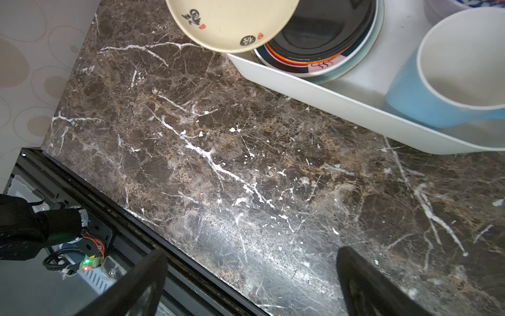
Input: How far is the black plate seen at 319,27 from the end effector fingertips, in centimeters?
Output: 29.3 cm
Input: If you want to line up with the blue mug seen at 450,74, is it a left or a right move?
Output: right
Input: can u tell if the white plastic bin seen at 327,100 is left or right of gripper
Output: right
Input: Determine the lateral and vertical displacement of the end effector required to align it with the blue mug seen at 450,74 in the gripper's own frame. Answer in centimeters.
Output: right: 20.8 cm, up: 7.6 cm
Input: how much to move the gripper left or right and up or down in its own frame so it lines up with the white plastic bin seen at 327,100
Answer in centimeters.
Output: right: 9.6 cm, up: 4.6 cm
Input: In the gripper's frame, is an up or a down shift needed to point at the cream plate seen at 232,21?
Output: up
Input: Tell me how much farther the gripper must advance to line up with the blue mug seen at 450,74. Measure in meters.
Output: 0.136 m
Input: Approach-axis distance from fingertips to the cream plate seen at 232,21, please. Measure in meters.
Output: 0.182 m
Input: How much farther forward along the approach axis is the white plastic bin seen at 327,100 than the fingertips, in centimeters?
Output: 16.3 cm
